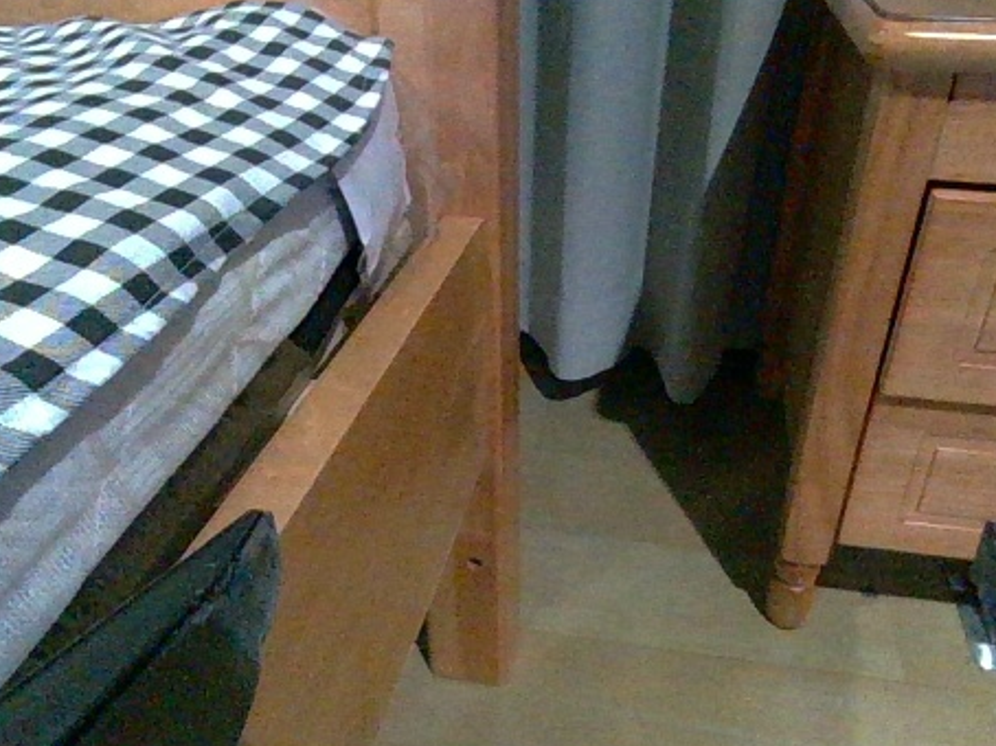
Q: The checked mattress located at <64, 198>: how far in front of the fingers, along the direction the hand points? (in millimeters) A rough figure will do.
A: 160 mm
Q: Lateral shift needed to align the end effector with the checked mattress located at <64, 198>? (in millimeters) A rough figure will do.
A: left by 145 mm
